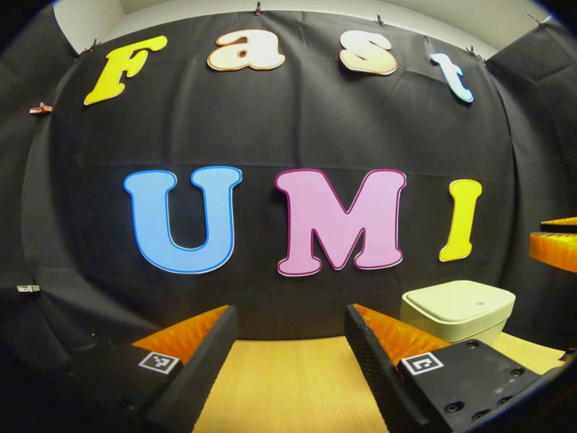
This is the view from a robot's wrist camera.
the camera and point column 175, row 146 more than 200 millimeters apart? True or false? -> true
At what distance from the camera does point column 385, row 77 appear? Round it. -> Depth: 57 centimeters.
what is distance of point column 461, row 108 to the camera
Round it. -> Around 57 centimeters.
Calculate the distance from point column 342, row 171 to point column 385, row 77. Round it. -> 40 centimeters or so.
